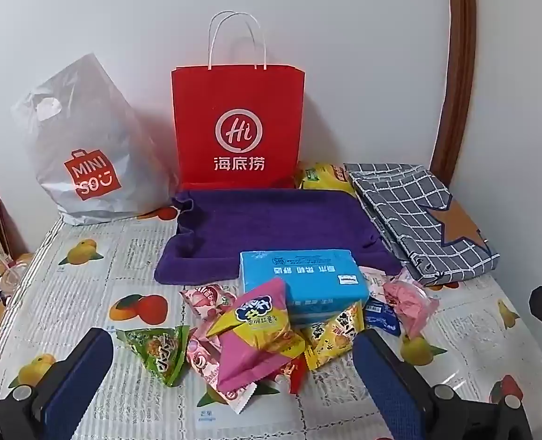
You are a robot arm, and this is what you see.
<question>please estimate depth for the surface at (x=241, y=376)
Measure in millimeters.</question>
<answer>247 mm</answer>
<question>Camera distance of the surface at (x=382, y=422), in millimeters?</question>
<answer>239 mm</answer>
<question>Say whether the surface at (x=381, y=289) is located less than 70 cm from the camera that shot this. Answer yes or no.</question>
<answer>yes</answer>
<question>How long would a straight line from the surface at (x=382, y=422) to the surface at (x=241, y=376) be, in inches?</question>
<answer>6.7 in</answer>
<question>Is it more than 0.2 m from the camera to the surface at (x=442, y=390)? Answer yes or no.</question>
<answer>no</answer>
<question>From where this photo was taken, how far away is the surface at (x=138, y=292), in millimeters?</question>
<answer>366 mm</answer>
